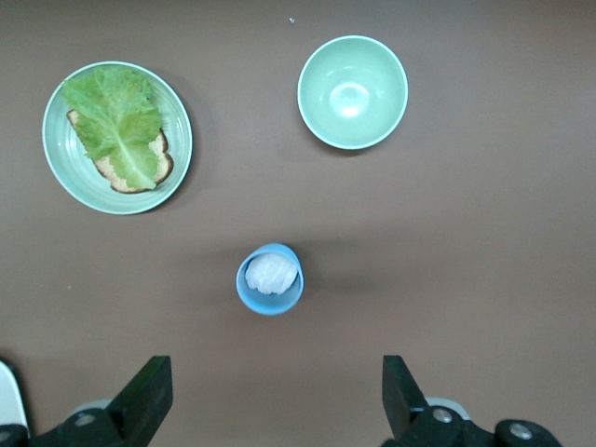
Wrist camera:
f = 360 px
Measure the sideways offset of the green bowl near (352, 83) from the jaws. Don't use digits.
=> Three inches to the right.
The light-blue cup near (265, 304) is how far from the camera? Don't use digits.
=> Eighteen inches.
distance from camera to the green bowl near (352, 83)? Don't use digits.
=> Nineteen inches.
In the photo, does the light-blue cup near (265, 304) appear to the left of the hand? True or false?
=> True.
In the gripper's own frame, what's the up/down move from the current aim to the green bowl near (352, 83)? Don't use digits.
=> Nine inches up.
